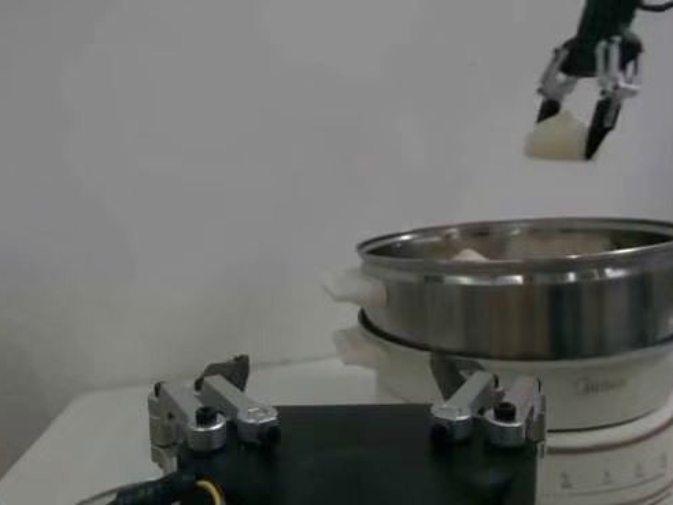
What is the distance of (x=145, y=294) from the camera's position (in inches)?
27.56

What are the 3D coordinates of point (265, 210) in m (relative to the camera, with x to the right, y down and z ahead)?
(-0.115, -0.066, 0.716)

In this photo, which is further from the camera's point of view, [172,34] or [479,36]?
[479,36]

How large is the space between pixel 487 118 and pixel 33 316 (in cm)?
79.2

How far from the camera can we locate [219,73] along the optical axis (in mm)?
671

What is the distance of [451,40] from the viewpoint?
0.73 m

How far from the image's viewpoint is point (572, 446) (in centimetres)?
32.9

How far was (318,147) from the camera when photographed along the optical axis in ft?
2.35

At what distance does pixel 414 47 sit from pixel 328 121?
0.592 feet

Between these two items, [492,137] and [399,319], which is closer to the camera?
[399,319]

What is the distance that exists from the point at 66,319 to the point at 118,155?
0.877 feet

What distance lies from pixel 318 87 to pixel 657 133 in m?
0.61

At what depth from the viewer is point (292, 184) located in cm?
71.8

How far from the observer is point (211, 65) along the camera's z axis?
66.6 centimetres

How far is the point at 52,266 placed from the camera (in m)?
0.67

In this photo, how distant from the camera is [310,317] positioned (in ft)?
2.49

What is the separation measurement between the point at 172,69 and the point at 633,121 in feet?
2.55

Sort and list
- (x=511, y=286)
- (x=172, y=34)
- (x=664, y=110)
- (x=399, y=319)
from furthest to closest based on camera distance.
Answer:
(x=664, y=110) > (x=172, y=34) > (x=399, y=319) > (x=511, y=286)

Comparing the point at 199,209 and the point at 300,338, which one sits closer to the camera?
the point at 199,209

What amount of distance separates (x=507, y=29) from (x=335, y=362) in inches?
24.04

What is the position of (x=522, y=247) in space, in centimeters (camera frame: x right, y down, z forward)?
(22.6, -0.6, 55.6)

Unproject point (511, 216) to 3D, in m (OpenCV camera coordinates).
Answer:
(0.304, -0.063, 0.795)

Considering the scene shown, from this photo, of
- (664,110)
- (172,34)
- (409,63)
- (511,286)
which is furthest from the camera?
(664,110)
